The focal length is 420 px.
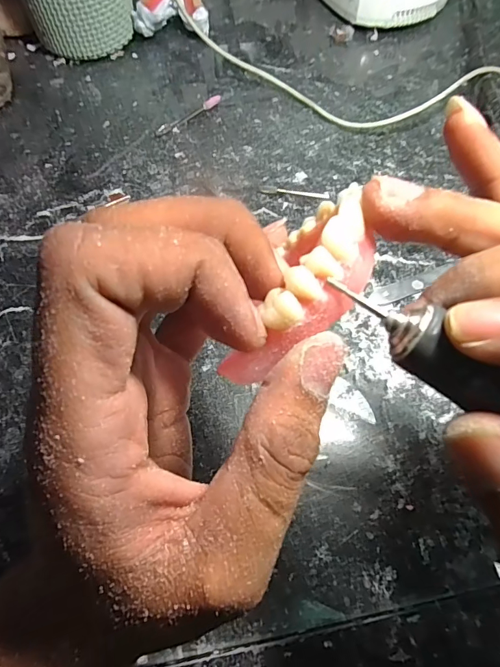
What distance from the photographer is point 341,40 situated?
0.391 m

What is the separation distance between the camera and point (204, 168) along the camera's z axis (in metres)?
0.322

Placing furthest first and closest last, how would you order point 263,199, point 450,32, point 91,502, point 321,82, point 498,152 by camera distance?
1. point 450,32
2. point 321,82
3. point 263,199
4. point 498,152
5. point 91,502

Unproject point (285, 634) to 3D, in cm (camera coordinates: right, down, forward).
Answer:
(1.7, 14.3, 19.3)

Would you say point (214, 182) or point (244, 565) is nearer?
point (244, 565)

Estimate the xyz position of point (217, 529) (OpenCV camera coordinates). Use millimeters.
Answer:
(-8, 46, 96)

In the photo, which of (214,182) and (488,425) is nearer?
(488,425)

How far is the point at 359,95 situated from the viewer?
0.363m

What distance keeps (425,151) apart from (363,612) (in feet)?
1.051

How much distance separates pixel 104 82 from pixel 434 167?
28.1 centimetres

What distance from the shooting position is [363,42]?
0.393 m

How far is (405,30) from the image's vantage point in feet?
1.314

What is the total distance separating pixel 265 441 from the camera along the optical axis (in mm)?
95

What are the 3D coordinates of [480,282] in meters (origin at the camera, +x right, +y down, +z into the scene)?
(0.052, -0.011, 0.095)

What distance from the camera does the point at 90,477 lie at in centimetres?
8.4

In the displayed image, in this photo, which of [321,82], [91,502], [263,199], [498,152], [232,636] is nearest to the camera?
[91,502]

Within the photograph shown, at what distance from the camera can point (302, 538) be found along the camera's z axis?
0.210 m

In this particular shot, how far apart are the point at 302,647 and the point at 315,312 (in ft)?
0.585

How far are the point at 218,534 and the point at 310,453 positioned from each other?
0.094ft

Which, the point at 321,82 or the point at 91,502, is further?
the point at 321,82

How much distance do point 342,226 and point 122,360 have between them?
60 mm

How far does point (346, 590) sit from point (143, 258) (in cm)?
19.9

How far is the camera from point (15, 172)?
31.5cm
